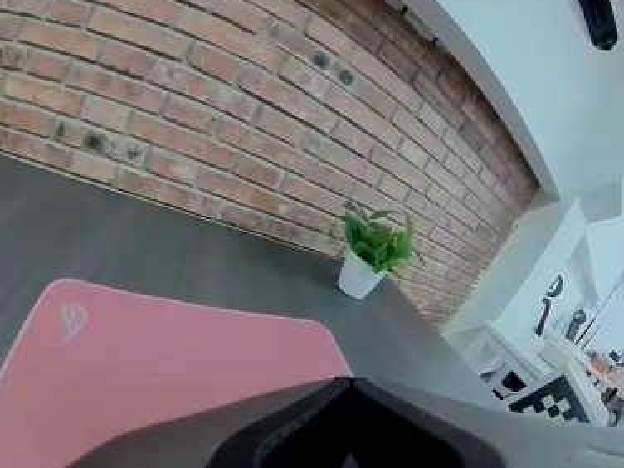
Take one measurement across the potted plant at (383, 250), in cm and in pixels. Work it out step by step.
Real size ~ 14.3 cm
Edge pixels: (350, 249), (414, 251)
Size in the image = sqrt((414 - 350)**2 + (251 - 249)**2) = 64 px
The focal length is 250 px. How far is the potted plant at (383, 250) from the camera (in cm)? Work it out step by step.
Depth = focal length * real size / size in the image = 250 * 14.3 / 64 = 55.9 cm
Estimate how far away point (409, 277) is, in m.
0.944
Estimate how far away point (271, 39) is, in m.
0.409
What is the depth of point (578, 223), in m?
1.012
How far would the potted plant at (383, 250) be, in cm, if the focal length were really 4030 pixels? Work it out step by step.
Depth = focal length * real size / size in the image = 4030 * 14.3 / 64 = 900.5 cm
